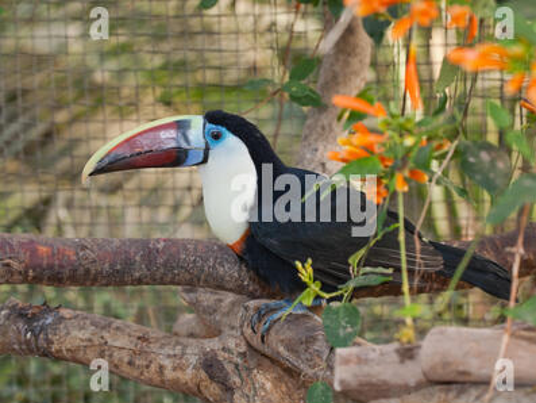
- i need the depth for the toucan
- 5.0 ft
- Quick question, how long is the toucan?
- 1.7 ft
